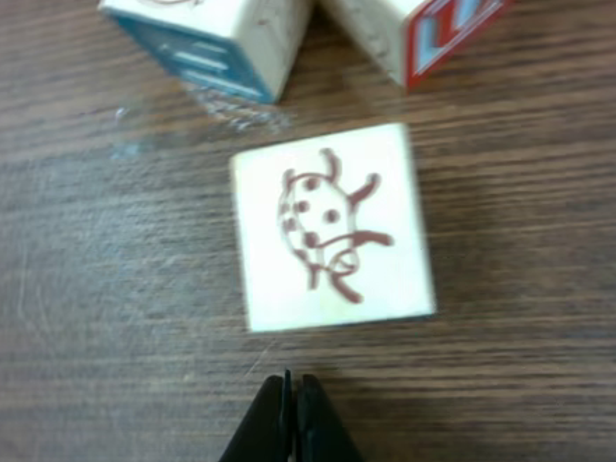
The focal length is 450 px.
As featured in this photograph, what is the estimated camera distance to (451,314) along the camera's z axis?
9.5 cm

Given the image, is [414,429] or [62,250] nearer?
[414,429]

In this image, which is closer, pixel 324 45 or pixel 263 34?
pixel 263 34

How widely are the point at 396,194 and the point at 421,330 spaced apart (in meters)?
0.039

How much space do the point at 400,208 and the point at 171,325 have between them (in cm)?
6.5

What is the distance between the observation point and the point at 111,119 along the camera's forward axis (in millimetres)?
116

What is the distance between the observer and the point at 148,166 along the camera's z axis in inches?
4.44

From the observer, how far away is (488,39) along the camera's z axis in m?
0.100

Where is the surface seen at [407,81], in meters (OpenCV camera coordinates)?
(0.021, -0.032, 0.097)

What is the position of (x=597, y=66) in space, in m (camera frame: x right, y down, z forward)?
(0.060, -0.034, 0.095)

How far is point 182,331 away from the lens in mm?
106

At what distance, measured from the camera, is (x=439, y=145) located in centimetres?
9.9

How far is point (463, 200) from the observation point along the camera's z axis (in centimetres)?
9.7

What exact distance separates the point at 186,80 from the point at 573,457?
11.7cm

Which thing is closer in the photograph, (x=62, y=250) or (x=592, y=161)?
(x=592, y=161)

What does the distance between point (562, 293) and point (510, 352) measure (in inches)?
0.61

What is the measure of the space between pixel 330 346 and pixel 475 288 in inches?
1.30

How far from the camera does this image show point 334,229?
0.071 metres

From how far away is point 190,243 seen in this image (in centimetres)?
10.8

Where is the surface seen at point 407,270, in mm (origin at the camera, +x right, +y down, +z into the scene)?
(15, 6, 69)

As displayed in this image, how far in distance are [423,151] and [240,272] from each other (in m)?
0.049
